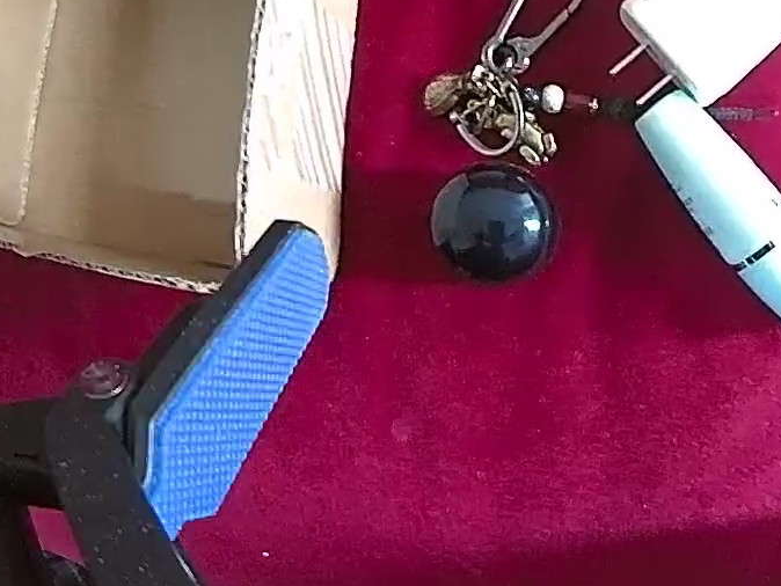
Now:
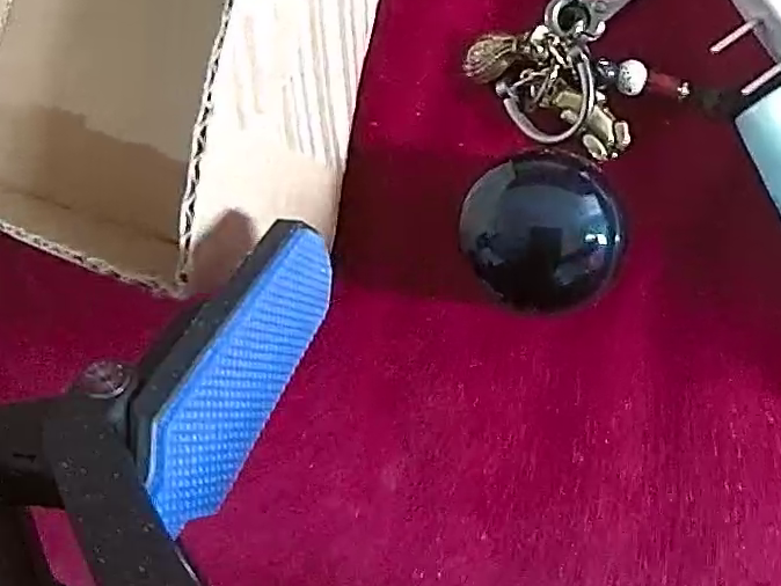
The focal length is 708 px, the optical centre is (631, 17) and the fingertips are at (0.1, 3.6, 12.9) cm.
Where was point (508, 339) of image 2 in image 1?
[479, 315]
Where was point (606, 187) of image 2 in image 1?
[538, 186]
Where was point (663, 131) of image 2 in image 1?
[581, 137]
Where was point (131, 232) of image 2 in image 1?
[183, 261]
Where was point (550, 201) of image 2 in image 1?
[498, 201]
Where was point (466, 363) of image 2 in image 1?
[449, 336]
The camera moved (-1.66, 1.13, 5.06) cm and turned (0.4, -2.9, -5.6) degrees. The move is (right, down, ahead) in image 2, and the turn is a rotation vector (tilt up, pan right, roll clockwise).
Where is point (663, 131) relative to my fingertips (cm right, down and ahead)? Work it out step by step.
In image 1: (581, 137)
Lens distortion: small
Without the rotation = (581, 137) rotated by (-0.4, 2.9, 5.6) degrees = (605, 138)
Disparity in x = 605 - 663 = -58 px
Pixels from centre = 605 - 631 = -26 px
Depth = (focal length * move right - pixels from centre * move ahead) / disparity = (708 * (-1.66) - (-26) * 5.06) / (-58) = (-1175.28 - (-131.56)) / (-58) = -1043.72 / (-58) = 18.0 cm
Right of the camera = (x - centre x) * depth / focal length = (663 - 631) * 18.0 / 708 = 0.8 cm
Down from the camera = (y - centre y) * depth / focal length = (131 - 17) * 18.0 / 708 = 2.9 cm
Offset = (right, down, depth) - fingertips = (0.8, 2.9, 18.0) - (0.1, 3.6, 12.9) = (0.7, -0.7, 5.1) cm
Is that point where the fingertips would close? no
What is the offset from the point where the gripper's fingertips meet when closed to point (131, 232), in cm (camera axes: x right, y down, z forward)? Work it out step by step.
In image 1: (183, 261)
Lens distortion: too large to triangulate
Depth ~ 15.7 cm
Right of the camera ~ -14.2 cm
Down from the camera ~ 6.1 cm
Offset = (right, down, depth) - fingertips = (-14.2, 6.1, 15.7) - (0.1, 3.6, 12.9) = (-14.3, 2.5, 2.8) cm
Is that point where the fingertips would close? no
